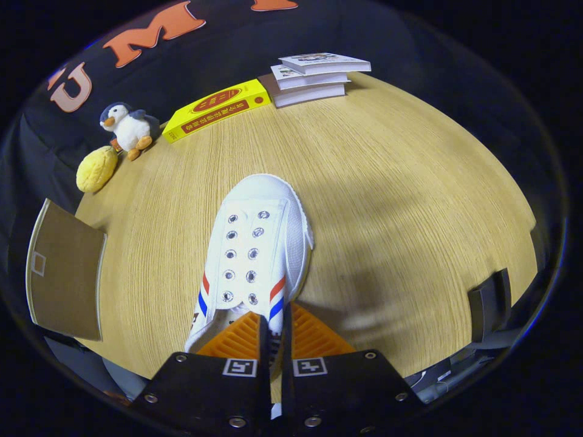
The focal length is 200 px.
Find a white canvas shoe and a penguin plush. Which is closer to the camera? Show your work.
White canvas shoe: pixel (261, 240), depth ≈ 15.0 cm
Penguin plush: pixel (135, 126), depth ≈ 38.6 cm
Comparison: 15.0 < 38.6
Closer: white canvas shoe
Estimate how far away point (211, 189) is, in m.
0.273
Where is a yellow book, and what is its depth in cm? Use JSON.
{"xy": [245, 96], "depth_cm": 34.8}
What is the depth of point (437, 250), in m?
0.148
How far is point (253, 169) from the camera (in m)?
0.269
